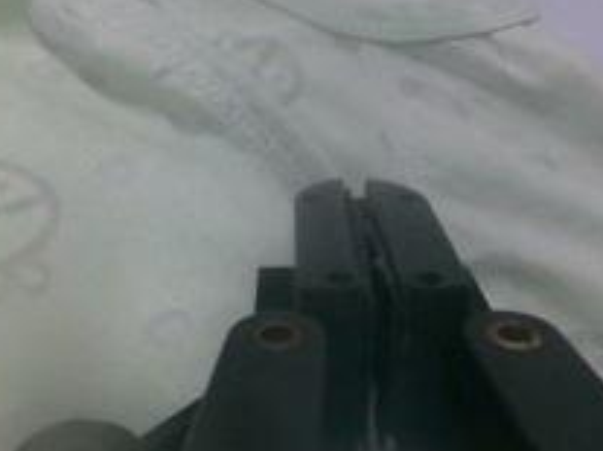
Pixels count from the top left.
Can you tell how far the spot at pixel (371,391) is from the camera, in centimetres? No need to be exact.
8 centimetres
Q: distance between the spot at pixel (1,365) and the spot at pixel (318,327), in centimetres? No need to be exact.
5 centimetres
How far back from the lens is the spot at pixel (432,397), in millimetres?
78 millimetres
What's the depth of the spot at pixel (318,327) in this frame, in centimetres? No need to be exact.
7 centimetres
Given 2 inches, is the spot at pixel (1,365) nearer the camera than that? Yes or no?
No
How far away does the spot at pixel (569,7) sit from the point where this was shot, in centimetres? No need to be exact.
17 centimetres
